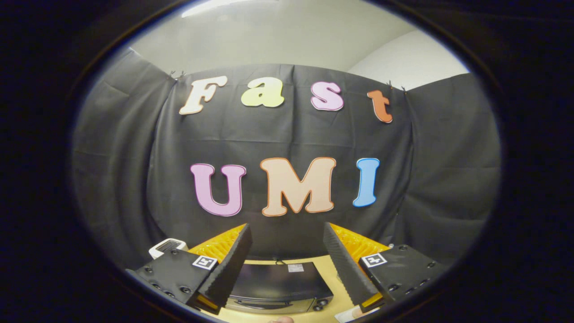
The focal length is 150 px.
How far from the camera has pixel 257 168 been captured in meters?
0.674

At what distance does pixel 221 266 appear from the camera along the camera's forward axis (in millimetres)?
62

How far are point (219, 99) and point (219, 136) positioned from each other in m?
0.275

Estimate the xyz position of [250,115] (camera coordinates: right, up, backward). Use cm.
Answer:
(-20.8, 31.1, -69.9)

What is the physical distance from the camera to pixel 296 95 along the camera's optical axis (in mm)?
736

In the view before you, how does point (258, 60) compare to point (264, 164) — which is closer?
point (264, 164)

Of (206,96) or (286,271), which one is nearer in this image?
(286,271)

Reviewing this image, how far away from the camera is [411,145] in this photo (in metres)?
0.821

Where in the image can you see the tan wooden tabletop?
(337, 292)

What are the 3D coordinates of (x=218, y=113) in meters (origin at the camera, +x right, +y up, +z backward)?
(-0.393, 0.334, -0.681)

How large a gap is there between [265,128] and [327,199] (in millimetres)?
505

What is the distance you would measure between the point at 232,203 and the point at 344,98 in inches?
36.89

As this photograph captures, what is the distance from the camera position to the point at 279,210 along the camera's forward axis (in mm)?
671

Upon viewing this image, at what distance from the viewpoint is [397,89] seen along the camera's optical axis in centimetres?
86.6

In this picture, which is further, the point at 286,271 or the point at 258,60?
the point at 258,60

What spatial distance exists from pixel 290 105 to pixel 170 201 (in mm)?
921

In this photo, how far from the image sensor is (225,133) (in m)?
0.675

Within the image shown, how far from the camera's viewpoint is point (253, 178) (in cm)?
67.0
